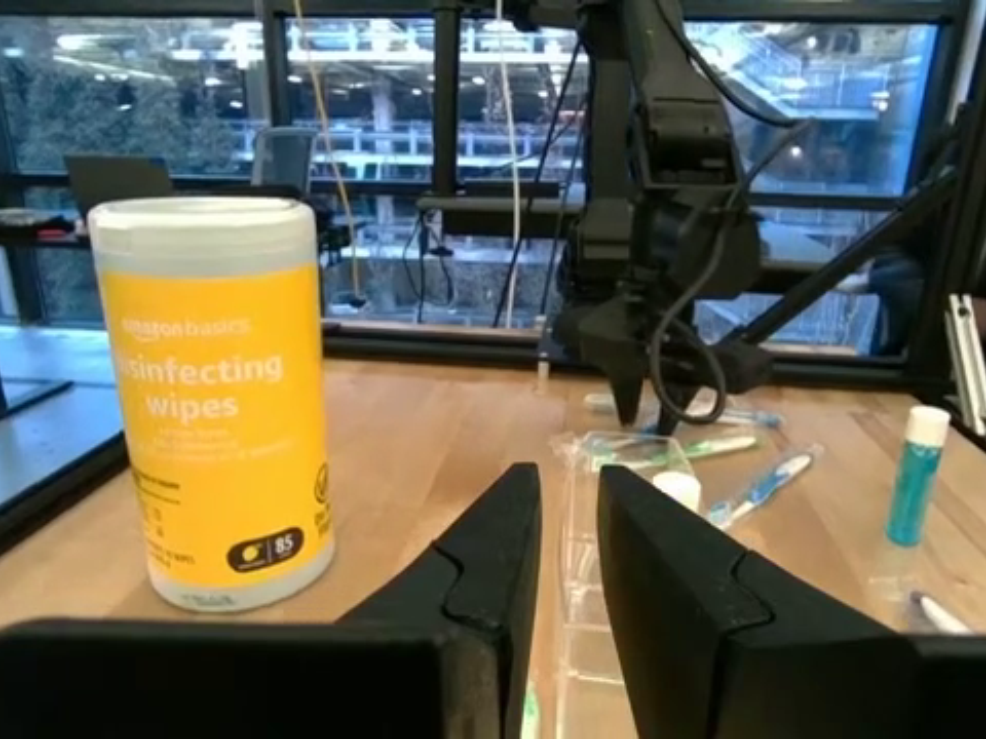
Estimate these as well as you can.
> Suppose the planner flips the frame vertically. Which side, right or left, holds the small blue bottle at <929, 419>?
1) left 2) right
2
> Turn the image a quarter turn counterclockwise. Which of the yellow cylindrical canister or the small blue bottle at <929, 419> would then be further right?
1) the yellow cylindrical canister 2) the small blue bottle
2
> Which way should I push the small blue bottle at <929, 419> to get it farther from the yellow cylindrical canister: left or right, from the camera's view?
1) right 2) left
1
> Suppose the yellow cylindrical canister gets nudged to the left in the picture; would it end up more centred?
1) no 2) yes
1
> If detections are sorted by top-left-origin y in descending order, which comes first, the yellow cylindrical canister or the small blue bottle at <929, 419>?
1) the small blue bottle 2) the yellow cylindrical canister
1
